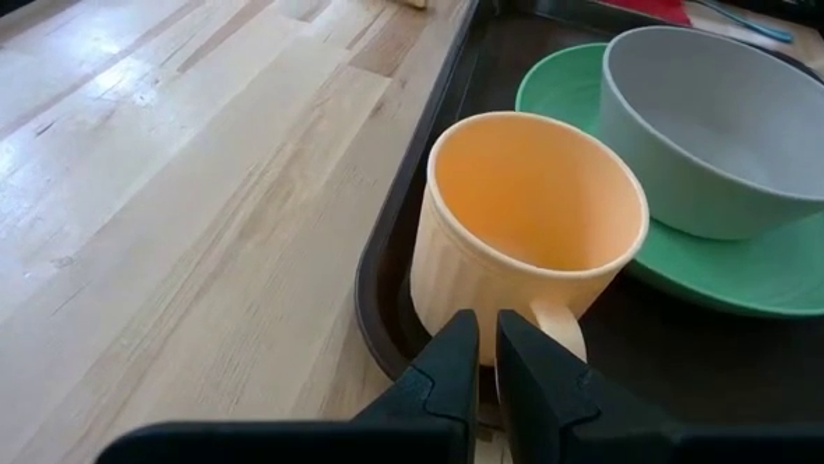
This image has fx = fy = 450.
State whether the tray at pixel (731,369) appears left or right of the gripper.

Going by the photo, right.

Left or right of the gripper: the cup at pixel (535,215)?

Hmm, right.

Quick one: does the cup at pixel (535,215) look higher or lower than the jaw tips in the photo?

In the photo, the cup at pixel (535,215) appears higher than the jaw tips.

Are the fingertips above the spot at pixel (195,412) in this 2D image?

Yes.

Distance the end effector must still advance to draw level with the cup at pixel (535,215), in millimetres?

About 120 millimetres along the axis.

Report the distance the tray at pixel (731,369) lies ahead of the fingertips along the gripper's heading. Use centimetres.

That'd be 11.3 centimetres.

